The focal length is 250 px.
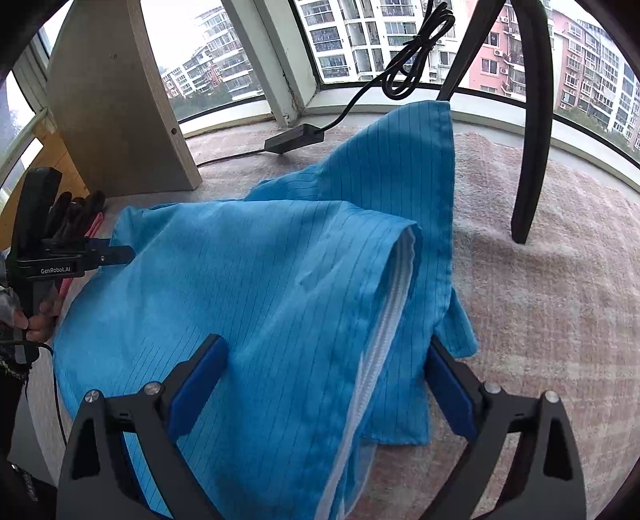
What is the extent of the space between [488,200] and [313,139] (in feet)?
0.517

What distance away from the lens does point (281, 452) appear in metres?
0.071

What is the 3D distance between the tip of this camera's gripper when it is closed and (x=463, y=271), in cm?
9.3

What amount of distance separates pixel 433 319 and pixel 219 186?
0.818 feet

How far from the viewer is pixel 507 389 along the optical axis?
0.092 meters

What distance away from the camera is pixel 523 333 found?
10.3 centimetres

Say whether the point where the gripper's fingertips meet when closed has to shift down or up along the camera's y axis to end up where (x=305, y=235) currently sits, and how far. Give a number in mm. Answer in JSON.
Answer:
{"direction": "up", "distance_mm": 50}

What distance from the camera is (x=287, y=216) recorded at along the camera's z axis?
107 millimetres

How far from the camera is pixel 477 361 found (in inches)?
4.20

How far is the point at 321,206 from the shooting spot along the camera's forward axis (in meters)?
0.103

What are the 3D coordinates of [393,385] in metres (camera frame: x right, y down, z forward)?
(0.030, 0.049, 0.090)

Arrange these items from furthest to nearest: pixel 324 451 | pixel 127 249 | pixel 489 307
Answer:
1. pixel 127 249
2. pixel 489 307
3. pixel 324 451

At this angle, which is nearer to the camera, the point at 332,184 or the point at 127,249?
the point at 332,184

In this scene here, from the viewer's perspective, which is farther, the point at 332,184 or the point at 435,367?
the point at 332,184

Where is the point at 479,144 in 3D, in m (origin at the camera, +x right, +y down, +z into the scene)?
(0.154, -0.118, 0.181)

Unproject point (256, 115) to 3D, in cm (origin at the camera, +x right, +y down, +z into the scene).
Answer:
(-9.1, -21.3, 29.2)

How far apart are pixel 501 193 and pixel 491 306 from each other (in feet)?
0.320

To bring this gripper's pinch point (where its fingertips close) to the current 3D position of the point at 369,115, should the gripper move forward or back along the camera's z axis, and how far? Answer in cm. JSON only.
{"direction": "forward", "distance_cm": 10.6}

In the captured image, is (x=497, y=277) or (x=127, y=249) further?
(x=127, y=249)

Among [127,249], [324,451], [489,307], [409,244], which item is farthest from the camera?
[127,249]

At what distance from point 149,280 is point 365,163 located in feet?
0.521

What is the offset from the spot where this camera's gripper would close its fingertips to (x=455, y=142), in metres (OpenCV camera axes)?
(0.129, -0.157, 0.062)

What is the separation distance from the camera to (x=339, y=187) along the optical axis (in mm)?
117

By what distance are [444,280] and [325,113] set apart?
0.255 meters

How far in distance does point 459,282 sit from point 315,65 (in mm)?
278

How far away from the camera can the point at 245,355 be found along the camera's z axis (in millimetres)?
96

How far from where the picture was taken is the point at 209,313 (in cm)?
11.9
